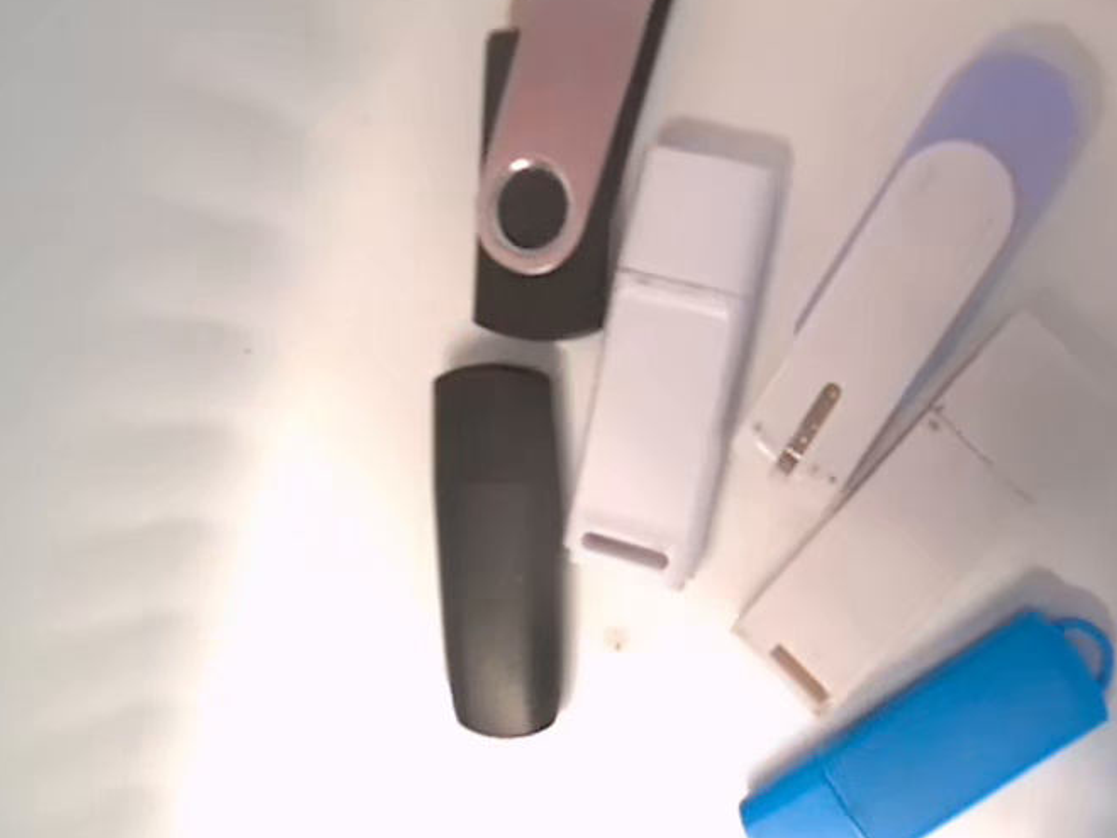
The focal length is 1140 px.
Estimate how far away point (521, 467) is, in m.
0.166
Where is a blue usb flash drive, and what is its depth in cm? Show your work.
Position in the image: (1011, 701)
Opposite edges: (899, 693), (972, 807)
Apparent span = √((972 − 899)² + (807 − 693)²) = 135 px
Actual span ≈ 1.8 cm
Depth = focal length × actual span ÷ apparent span = 1140 × 1.8 ÷ 135 = 15.2 cm
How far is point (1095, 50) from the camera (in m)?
0.144
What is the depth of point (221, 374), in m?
0.169
